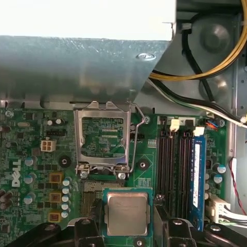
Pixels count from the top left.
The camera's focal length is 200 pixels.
Query: Please estimate how far the cpu located at (127, 212) lies from the spot at pixel (187, 60). (in centimeters) No need to be exact. Answer in JSON.
Result: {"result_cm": 16}
Query: Could you estimate how far the cpu located at (127, 212) is from the camera in centimeters? No need to be exact. Answer in JSON.
Result: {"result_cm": 15}
Query: From where this photo was taken, how far away is the spot at pixel (226, 215) in centimeters? No need to be exact. Answer in JSON.
Result: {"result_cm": 17}
Query: Hey, which is nearer the camera, the spot at pixel (13, 72) or the spot at pixel (195, 110)? Answer in JSON.
Result: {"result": "spot at pixel (13, 72)"}
Query: Compute the depth of the spot at pixel (91, 134) in camera coordinates. (in centimeters) No need to be exact. Answer in JSON.
Result: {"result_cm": 19}
Query: At what distance from the camera does the spot at pixel (183, 108) appear in centimeters? No need to be exact. Answer in JSON.
Result: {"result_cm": 20}
Query: How far is the spot at pixel (183, 108) located from the spot at pixel (13, 72) in centimeters? No need to be exact. Answer in JSON.
Result: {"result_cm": 16}
Query: Depth reading at the spot at pixel (224, 190) in centimeters? No need to be exact. Answer in JSON.
Result: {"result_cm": 20}
